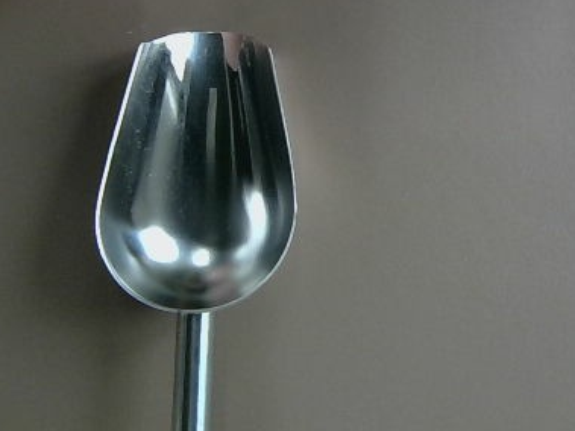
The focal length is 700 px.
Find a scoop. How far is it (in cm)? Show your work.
Location: (199, 191)
Opposite edges: (95, 229), (270, 273)
Size in pixels = sqrt((270 - 95)^2 + (273 - 229)^2) = 180 px
True size ≈ 8.9 cm
Distance from the camera = focal length * true size / size in pixels = 700 * 8.9 / 180 = 34.6 cm
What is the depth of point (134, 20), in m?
0.393
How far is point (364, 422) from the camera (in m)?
0.385
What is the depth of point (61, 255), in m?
0.384
